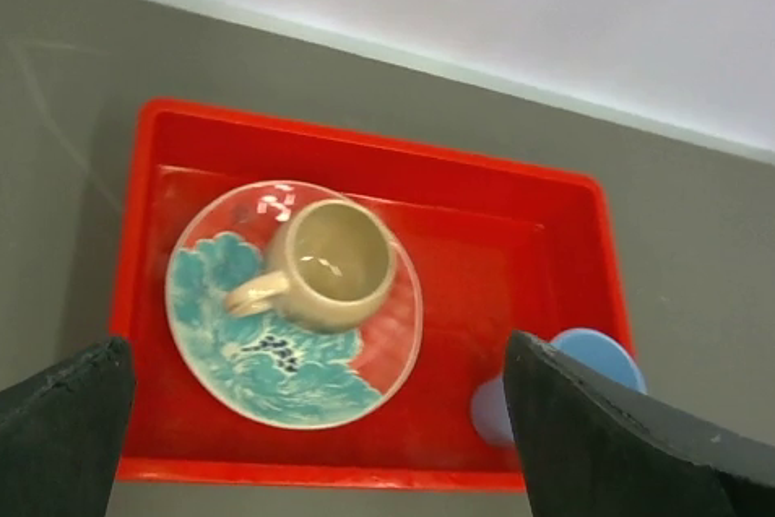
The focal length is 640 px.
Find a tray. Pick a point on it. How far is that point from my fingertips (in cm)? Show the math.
Where the fingertips would meet: at (316, 348), depth ≈ 14.9 cm
Tray: at (150, 301), depth ≈ 51.5 cm
Forward = object depth − fingertip depth = 51.5 − 14.9 = 36.6 cm
Right of the fingertips ≈ -13.2 cm
Down from the fingertips ≈ 1.0 cm
Distance = √(forward² + right² + down²) = √(36.6² + (-13.2)² + 1.0²) = 38.9 cm
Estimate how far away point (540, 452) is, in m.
0.123
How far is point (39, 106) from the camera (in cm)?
56.3
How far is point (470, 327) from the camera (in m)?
0.599
